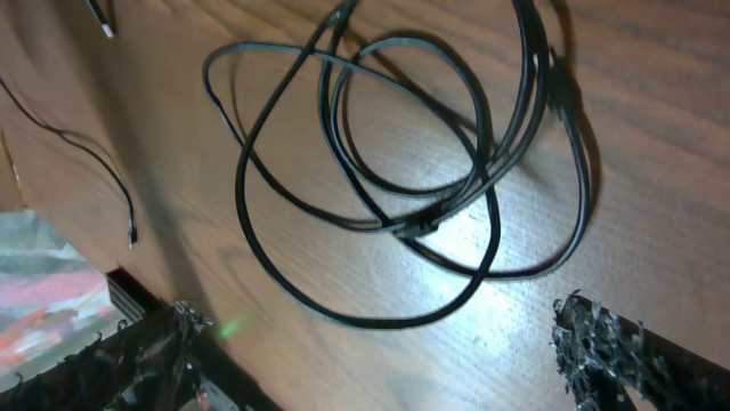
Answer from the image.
How much is the distance from the surface at (73, 19) to the surface at (587, 365)?
A. 24.4 cm B. 36.0 cm C. 16.5 cm D. 53.1 cm
D. 53.1 cm
How far back from the lens is the surface at (195, 391)?
A. 45.1 cm B. 30.7 cm
A. 45.1 cm
In this image, is the surface at (658, 117) over 8 cm away from the camera?
A. Yes B. No
A. Yes
